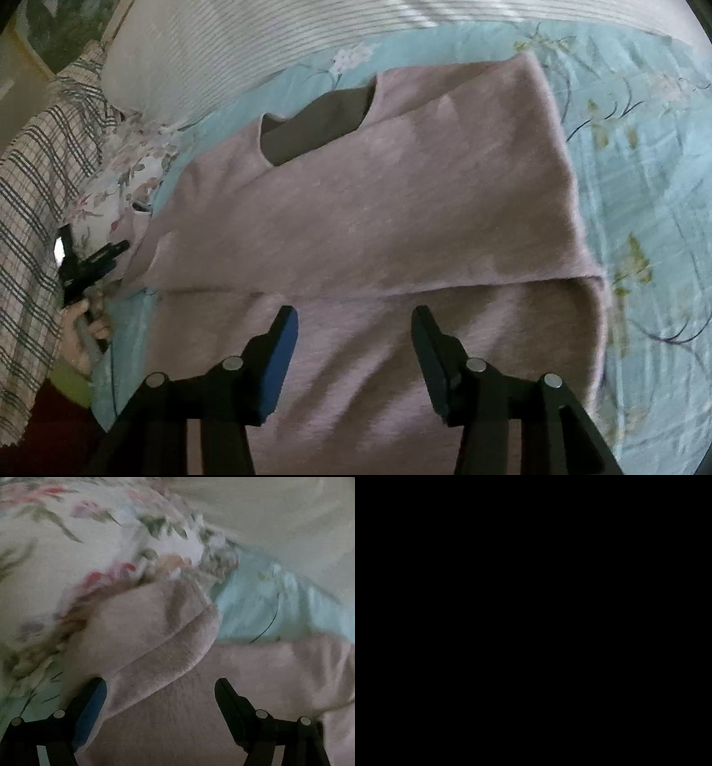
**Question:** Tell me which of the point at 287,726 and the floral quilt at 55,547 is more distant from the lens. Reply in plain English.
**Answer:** The floral quilt at 55,547, it's more distant.

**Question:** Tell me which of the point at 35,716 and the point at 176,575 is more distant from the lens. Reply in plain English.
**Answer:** The point at 176,575, it's more distant.

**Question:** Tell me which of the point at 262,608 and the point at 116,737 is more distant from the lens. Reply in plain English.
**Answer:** The point at 262,608, it's more distant.

